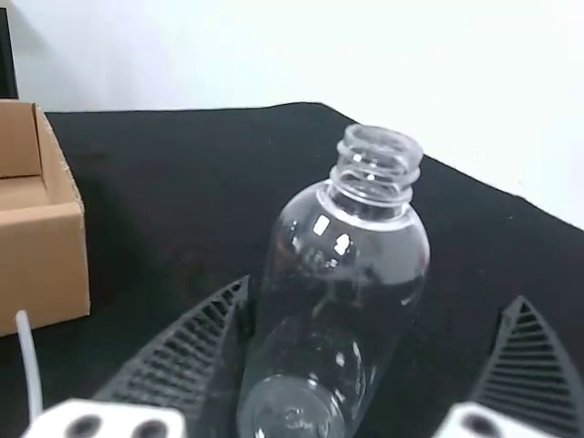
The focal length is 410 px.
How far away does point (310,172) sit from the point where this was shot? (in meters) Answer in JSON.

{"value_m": 0.32}

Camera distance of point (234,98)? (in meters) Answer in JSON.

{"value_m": 0.69}

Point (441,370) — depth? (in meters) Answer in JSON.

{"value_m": 0.18}

